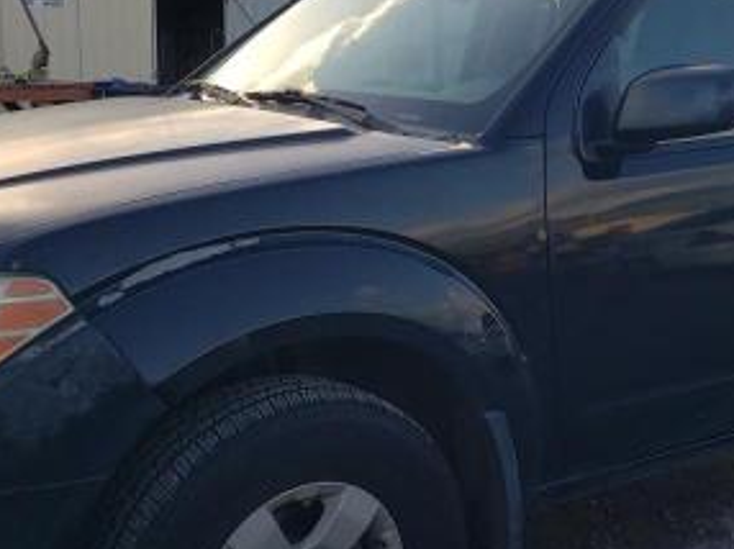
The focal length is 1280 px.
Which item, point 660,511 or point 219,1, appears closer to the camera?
point 660,511

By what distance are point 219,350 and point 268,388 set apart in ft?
0.59

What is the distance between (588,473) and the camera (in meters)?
3.18

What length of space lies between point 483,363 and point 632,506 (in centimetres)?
162

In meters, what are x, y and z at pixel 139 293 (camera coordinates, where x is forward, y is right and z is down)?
(2.47, -0.43, 0.04)

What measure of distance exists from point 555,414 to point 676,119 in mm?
761

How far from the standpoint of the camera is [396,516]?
2.76 metres

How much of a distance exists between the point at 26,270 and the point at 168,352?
29cm

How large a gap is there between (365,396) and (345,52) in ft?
4.14

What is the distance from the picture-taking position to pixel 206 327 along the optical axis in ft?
8.20

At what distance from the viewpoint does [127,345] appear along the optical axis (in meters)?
2.44

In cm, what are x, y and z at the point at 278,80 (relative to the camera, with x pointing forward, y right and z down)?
(369, -25, -56)

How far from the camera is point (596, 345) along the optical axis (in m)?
3.05

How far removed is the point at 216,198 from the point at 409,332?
1.62ft

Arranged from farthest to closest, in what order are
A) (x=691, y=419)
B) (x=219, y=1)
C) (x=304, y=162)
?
(x=219, y=1), (x=691, y=419), (x=304, y=162)

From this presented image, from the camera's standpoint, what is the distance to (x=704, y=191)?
3.15 meters

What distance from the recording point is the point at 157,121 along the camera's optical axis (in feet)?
10.9

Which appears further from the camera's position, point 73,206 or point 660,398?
point 660,398

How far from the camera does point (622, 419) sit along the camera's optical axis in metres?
3.17

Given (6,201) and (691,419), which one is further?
(691,419)

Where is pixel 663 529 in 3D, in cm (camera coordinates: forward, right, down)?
(405, 95, 82)

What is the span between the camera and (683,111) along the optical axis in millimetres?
2875

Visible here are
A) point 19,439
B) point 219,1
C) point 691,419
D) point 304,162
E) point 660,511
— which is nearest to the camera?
point 19,439
